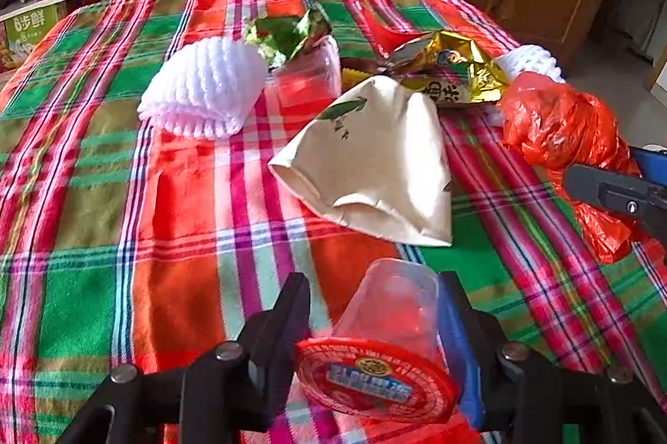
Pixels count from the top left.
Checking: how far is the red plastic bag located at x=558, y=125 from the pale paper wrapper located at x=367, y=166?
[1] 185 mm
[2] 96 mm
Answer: [2]
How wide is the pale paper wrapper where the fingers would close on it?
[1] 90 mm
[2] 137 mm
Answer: [1]
